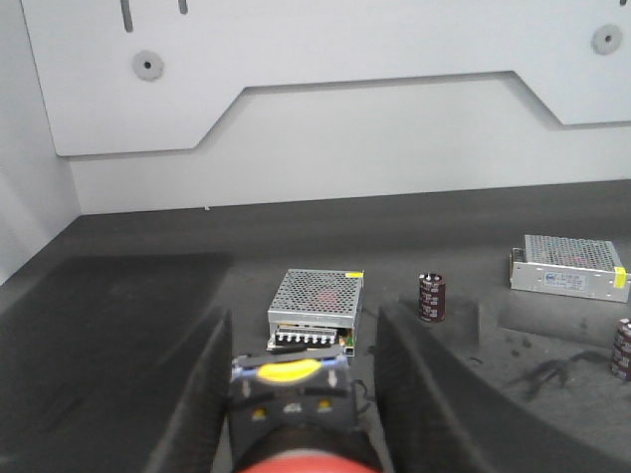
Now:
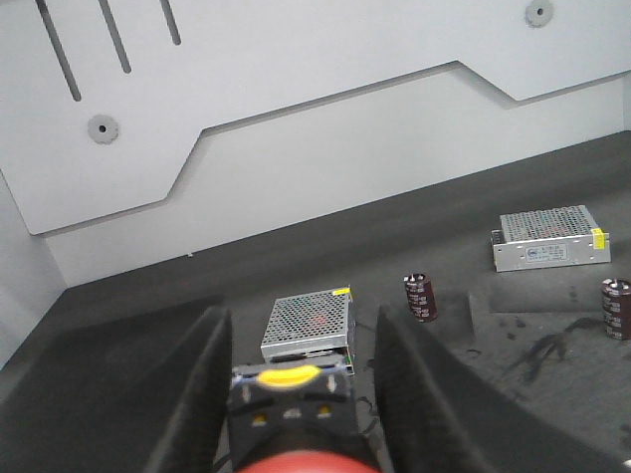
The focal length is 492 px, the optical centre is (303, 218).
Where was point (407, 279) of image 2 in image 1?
[423, 277]
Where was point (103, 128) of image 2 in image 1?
[148, 65]
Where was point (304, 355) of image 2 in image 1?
[309, 330]
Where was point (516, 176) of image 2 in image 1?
[544, 199]
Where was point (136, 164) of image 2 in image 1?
[173, 108]
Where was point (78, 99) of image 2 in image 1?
[129, 29]
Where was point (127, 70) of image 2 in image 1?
[183, 11]
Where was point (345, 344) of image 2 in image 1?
[351, 325]
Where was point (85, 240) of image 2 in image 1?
[108, 172]
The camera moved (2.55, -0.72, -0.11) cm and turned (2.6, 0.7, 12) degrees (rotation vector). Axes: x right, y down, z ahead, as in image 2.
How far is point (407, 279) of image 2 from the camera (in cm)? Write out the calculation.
Same point in image 1: (423, 277)
Lens distortion: small
With the camera's turn undone = (423, 277) rotated by (-2.6, -0.7, -12) degrees = (429, 274)
Shift in x = 429 − 407 = 22 px
Pixels from centre = 429 − 303 = 126 px
Depth = (focal length × move right − pixels from centre × move ahead) ÷ shift = (492 × 2.55 − 126 × (-0.11)) ÷ 22 = (1254.6 − (-13.86)) ÷ 22 = 1268.46 ÷ 22 = 57.7 cm
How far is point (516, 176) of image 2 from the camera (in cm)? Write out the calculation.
Same point in image 1: (544, 199)
Lens distortion: small
With the camera's turn undone = (544, 199) rotated by (-2.6, -0.7, -12) degrees = (529, 173)
Shift in x = 529 − 516 = 13 px
Pixels from centre = 529 − 303 = 226 px
Depth = (focal length × move right − pixels from centre × move ahead) ÷ shift = (492 × 2.55 − 226 × (-0.11)) ÷ 13 = (1254.6 − (-24.86)) ÷ 13 = 1279.46 ÷ 13 = 98.4 cm
